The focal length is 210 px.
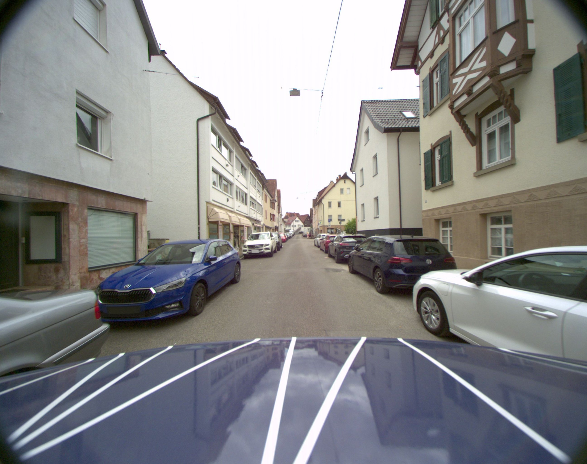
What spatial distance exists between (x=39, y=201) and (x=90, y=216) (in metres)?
1.28

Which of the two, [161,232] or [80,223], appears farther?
[161,232]

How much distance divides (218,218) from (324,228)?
3526 centimetres

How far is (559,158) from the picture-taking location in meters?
4.46

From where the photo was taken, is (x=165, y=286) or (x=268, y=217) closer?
(x=165, y=286)

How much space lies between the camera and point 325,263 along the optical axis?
11.2 meters

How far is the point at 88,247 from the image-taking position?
5.80 meters

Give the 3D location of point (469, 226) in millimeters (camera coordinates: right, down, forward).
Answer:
(5784, -241, 6815)

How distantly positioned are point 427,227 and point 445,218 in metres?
1.11

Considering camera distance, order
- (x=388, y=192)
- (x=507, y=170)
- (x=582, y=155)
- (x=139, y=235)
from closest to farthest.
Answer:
(x=582, y=155) → (x=507, y=170) → (x=139, y=235) → (x=388, y=192)

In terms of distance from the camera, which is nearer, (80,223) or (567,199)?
(567,199)

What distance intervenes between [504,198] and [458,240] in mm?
2026

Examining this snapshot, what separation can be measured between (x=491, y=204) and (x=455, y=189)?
1576 millimetres

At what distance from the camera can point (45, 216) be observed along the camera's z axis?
5.04 m

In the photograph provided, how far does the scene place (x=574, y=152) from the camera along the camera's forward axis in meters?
4.21

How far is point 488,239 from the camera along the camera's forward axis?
6.39m

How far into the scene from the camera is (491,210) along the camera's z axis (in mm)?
5974

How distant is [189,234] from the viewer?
12.6 metres

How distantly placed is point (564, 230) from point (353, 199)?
4288cm

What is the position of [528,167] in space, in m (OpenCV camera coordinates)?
(5.71, -1.64, 5.04)

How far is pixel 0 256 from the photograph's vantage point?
15.4ft

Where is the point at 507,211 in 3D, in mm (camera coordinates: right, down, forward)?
(5754, -609, 5577)

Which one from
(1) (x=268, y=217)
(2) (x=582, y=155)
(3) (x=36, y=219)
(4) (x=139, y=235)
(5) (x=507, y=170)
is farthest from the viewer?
(1) (x=268, y=217)
